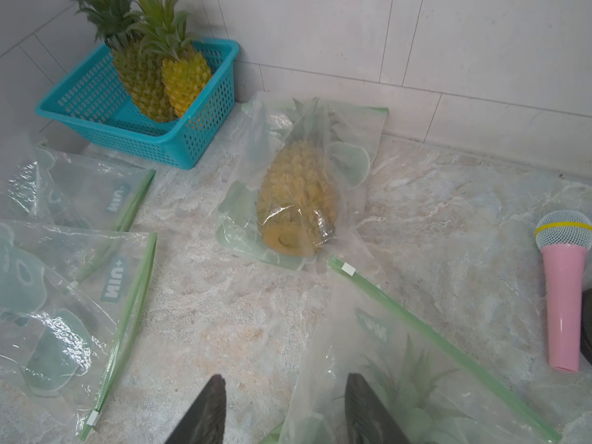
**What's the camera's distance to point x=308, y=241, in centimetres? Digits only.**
33.0

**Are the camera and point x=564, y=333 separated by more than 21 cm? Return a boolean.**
True

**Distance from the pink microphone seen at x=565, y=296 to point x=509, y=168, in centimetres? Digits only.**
20.3

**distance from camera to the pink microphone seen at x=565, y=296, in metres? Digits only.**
0.309

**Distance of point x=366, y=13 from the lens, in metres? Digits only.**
0.380

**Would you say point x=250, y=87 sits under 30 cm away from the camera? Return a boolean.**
False

